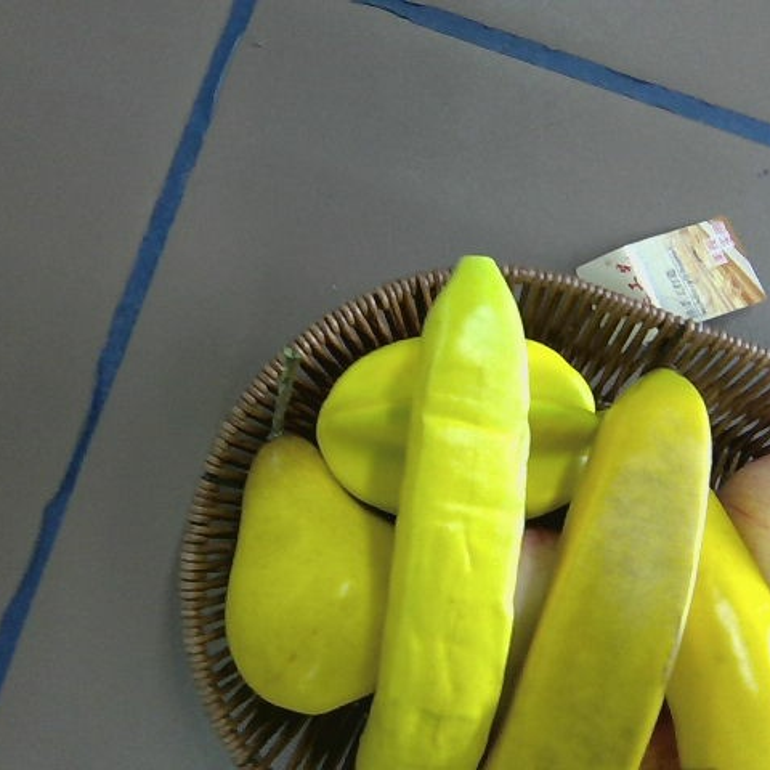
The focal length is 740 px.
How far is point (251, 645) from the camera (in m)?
0.234
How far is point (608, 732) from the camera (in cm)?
20.4
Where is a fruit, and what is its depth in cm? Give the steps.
Location: (586, 706)
Opposite edges: (558, 562), (687, 605)
Size in pixels = √((687 - 558)² + (605 - 562)²) = 136 px
True size ≈ 3.7 cm
Depth = focal length · true size / size in pixels = 740 · 3.7 / 136 = 20.1 cm
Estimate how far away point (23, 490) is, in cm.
31.7
